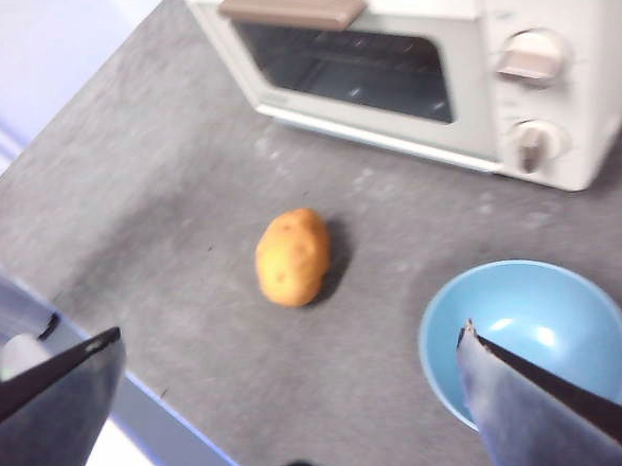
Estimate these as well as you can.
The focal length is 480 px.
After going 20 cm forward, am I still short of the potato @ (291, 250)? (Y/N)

Y

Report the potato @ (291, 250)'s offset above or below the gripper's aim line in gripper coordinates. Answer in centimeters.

You'd move 8 cm down.

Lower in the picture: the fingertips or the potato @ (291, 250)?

In the picture, the fingertips appear lower than the potato @ (291, 250).

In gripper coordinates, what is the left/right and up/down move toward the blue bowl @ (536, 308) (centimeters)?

You'd move 18 cm right and 9 cm down.

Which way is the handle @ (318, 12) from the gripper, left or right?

Pretty sure it's right.

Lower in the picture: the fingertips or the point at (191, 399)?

In the picture, the point at (191, 399) appears lower than the fingertips.

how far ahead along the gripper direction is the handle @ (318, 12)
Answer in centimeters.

I'd say 25 cm.

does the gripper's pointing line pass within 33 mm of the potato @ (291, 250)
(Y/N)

N

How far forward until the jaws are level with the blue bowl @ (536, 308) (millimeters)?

Something like 189 mm.

